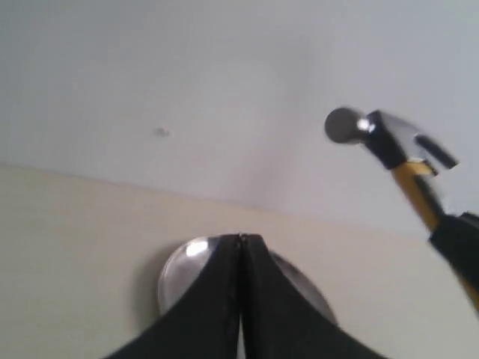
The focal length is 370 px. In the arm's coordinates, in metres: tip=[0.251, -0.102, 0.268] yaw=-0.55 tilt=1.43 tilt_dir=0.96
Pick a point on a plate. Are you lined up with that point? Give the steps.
Plate: at (183, 257)
Going straight down, the gripper lands: below the picture
Gap right in the picture ≈ 0.040 m
Gap up in the picture ≈ 0.306 m
Picture right, in the arm's axes = (cos(yaw), sin(yaw)) = (cos(-0.55), sin(-0.55)) = (0.853, -0.523)
Picture up, in the arm's axes = (-sin(yaw), cos(yaw)) = (0.523, 0.853)
Move = gap right × picture right + gap up × picture up = 0.040 × (0.853, -0.523) + 0.306 × (0.523, 0.853) = (0.194, 0.240) m
Target = tip + move = (0.251, -0.102) + (0.194, 0.240) = (0.445, 0.138) m
Length of the move = √(0.194² + 0.240²) = 0.309 m
Lined up (within 0.02 m)? 0.309 ≥ 0.02, so no
